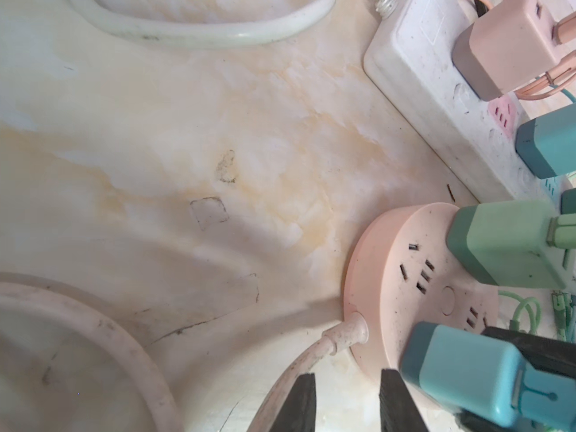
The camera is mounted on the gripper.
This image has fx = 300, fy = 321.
How far is the spot at pixel column 144, row 363 located from the spot at pixel column 527, row 237? [metres] Return JSON.
Answer: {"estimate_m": 0.153}
In the actual world, the spot at pixel column 219, row 247 is how far from the spot at pixel column 203, row 375? [metres] Return JSON.
Answer: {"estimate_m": 0.046}
In the actual world, the spot at pixel column 17, row 309 is how far from the spot at pixel column 518, row 43? [metres] Return JSON.
Answer: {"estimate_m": 0.236}
camera to the spot at pixel column 219, row 247 distance pls
[metres] Return JSON.
Answer: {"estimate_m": 0.130}
Compare the depth of the spot at pixel column 144, row 363 and the spot at pixel column 365, row 93; which is closer to the camera? Return JSON.
Answer: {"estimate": "spot at pixel column 144, row 363"}
How far away does the spot at pixel column 203, row 375 sit from the point where this was shot? [metres] Return JSON.
Answer: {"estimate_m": 0.122}
Tell me the distance from the viewpoint to the spot at pixel column 527, row 237. [metres] Return JSON.
Answer: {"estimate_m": 0.109}
Work out how far the spot at pixel column 17, row 309 is from the camera's viewpoint. [metres] Return JSON.
Answer: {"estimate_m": 0.104}
